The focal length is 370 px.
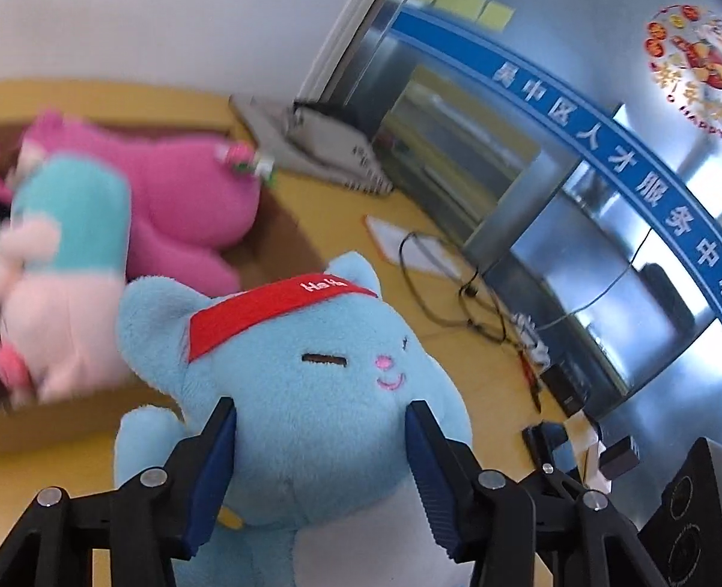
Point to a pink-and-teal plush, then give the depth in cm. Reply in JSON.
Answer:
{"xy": [68, 253], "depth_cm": 16.8}

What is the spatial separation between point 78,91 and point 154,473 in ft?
2.73

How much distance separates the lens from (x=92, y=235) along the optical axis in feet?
0.61

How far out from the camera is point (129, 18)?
517 mm

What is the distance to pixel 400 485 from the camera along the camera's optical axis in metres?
0.12

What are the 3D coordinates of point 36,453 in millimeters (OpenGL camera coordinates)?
(-220, -110, -160)

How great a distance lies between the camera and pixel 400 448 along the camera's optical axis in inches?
4.45

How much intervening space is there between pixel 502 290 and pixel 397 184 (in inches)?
15.20

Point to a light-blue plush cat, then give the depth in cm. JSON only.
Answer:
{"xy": [309, 361], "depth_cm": 12.0}

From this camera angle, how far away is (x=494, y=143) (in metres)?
0.74

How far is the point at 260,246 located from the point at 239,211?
0.07 metres

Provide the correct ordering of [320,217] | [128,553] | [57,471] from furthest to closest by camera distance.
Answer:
[320,217]
[57,471]
[128,553]

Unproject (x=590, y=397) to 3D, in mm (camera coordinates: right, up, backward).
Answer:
(472, -202, -623)

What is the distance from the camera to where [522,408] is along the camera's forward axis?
1.685ft

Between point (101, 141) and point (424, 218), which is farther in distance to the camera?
point (424, 218)

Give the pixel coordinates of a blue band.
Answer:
(621, 175)

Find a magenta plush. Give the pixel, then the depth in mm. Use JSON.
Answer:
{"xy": [188, 193], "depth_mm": 314}

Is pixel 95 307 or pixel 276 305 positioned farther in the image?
pixel 95 307

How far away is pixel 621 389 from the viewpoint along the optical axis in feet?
1.91

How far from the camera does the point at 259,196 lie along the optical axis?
0.37m

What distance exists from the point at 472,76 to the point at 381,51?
0.33 m
